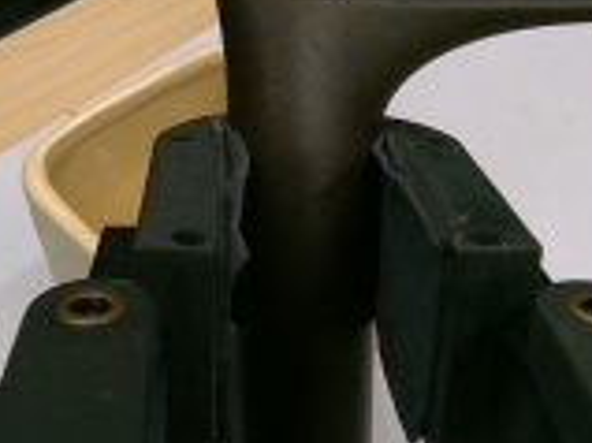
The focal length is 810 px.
Distance of the spot at (202, 433) from the lens? Use m.
0.083
which is deeper the spot at (422, 243) or the spot at (106, 377)
spot at (422, 243)
The spot at (366, 24) or the spot at (109, 165): which one is nearer the camera?
spot at (366, 24)
Report the depth value at the spot at (76, 161). Use m.
0.222
please estimate depth for the spot at (299, 314)
Use m.
0.101
Distance of the spot at (109, 165) relative to the spot at (202, 433)? Use m.
0.160
Estimate the true distance between the spot at (76, 161) and the spot at (299, 314). Use m.
0.138
